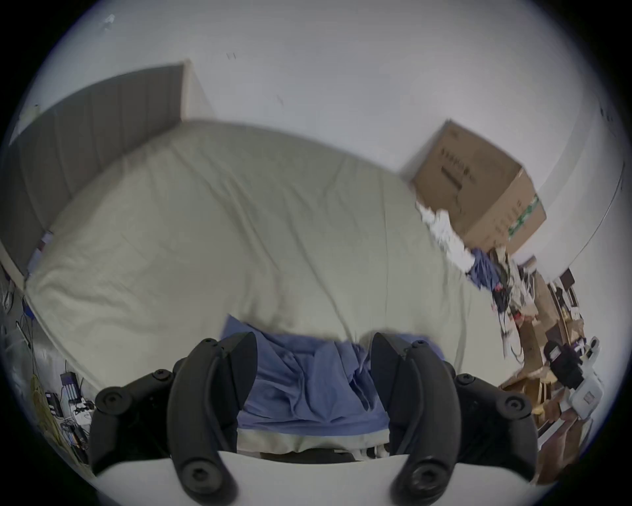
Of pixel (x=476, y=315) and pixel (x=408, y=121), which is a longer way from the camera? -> Pixel (x=408, y=121)
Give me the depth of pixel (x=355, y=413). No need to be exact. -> 212 mm
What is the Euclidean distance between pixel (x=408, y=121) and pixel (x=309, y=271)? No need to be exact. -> 1046 mm
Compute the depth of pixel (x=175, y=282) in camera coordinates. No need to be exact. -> 266 mm
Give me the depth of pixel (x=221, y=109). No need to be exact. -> 759 mm
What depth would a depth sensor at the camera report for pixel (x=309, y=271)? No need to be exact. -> 373 mm
